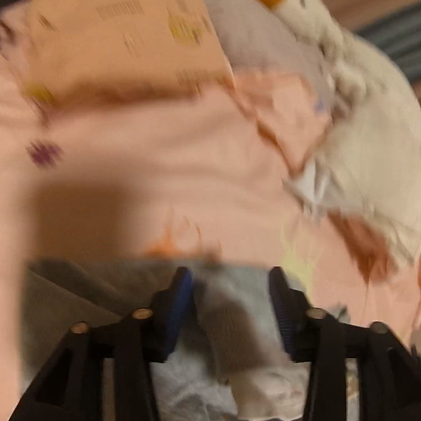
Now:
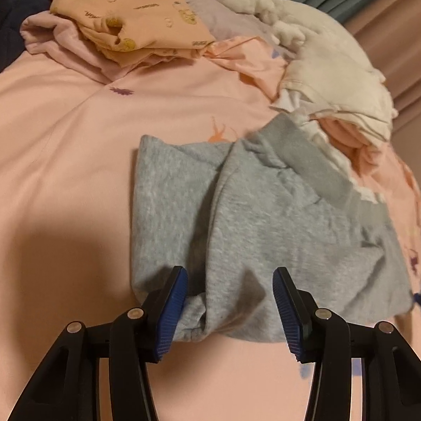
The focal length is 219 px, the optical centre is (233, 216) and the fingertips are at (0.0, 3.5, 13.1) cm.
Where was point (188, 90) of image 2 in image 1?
[158, 150]
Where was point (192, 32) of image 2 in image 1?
[185, 55]
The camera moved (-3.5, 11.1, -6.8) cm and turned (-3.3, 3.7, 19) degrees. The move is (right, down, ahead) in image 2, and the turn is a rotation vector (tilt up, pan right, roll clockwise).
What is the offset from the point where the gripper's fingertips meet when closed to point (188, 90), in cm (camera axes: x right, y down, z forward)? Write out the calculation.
Match in image 1: (158, 150)
Lens distortion: too large to triangulate
Estimated depth ≈ 22.6 cm
Right of the camera ≈ -5.3 cm
Down from the camera ≈ -15.1 cm
Offset = (right, down, depth) - fingertips = (-5.3, -15.1, 22.6) - (0.0, 3.5, 13.1) = (-5.3, -18.6, 9.5) cm
Between the fingers? no
